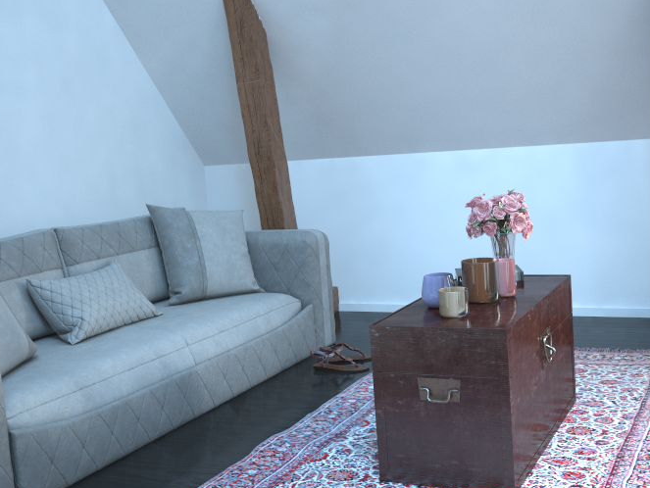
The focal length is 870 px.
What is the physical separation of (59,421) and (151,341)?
2.09 feet

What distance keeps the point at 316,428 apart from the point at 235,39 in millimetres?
2317

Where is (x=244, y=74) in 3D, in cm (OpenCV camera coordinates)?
(-43, -91, 468)

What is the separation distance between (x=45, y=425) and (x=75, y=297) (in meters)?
0.81

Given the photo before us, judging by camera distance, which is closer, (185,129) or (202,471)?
(202,471)

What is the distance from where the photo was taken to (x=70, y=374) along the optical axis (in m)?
2.99

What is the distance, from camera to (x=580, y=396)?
3333 mm

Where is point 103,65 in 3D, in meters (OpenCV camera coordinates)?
(-1.23, -1.00, 4.89)

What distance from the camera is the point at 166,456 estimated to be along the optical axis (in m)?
3.06

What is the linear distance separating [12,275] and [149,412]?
0.79 meters

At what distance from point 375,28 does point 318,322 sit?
5.05 ft

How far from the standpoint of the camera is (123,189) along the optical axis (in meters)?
5.03

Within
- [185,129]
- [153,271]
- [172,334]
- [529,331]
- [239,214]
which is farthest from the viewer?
[185,129]

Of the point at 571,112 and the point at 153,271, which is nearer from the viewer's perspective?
the point at 153,271

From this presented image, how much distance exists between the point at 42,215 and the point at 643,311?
125 inches

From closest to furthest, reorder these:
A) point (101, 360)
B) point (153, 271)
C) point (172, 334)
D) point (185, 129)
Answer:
point (101, 360) < point (172, 334) < point (153, 271) < point (185, 129)

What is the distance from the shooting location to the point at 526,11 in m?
4.11

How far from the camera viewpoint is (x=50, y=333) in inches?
141

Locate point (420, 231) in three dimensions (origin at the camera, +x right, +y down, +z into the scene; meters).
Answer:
(0.56, -0.07, 5.12)

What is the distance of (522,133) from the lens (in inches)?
185

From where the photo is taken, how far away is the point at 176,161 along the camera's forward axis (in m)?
5.48

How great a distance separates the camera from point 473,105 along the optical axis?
15.3ft

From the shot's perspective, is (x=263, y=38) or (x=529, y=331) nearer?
(x=529, y=331)
